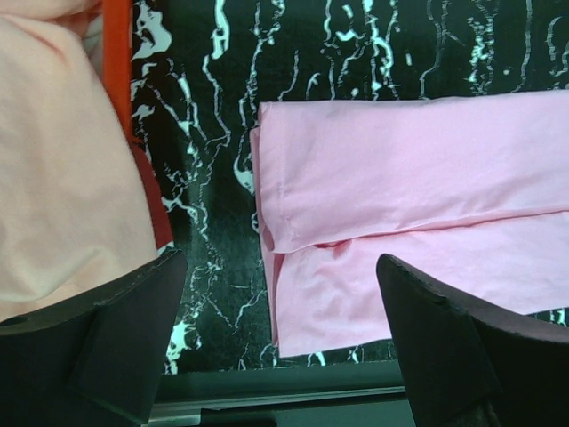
- From where this photo was taken, how far away is the pink cloth at pixel (451,186)? A rough figure will do.
- 0.33 meters
